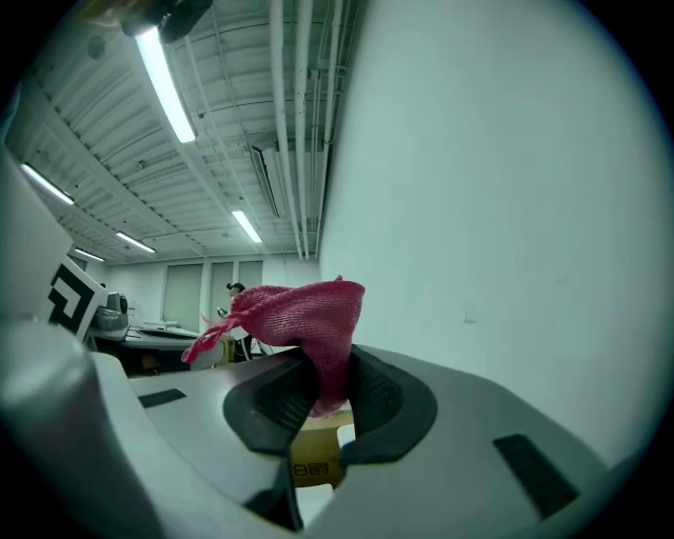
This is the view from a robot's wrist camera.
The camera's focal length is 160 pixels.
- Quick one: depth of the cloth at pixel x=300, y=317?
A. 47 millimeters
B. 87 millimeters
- B. 87 millimeters
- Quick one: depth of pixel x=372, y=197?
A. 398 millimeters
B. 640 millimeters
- B. 640 millimeters
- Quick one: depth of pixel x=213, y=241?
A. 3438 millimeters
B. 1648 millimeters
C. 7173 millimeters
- A. 3438 millimeters
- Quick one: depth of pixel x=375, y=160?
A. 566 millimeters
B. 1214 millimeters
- A. 566 millimeters
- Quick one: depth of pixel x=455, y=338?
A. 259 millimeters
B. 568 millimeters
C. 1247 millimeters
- A. 259 millimeters
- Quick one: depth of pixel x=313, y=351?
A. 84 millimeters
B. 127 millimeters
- A. 84 millimeters
